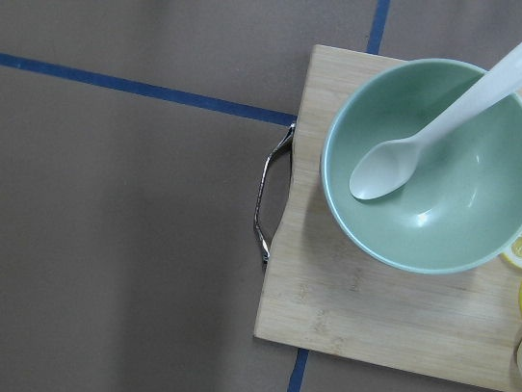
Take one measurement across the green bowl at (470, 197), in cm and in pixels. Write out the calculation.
True span: about 13.6 cm
Edges: (346, 102), (520, 232)
Span in pixels = sqrt((520 - 346)^2 + (232 - 102)^2) = 217 px
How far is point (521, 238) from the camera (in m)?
0.351
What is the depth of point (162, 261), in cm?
37.2
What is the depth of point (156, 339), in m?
0.372
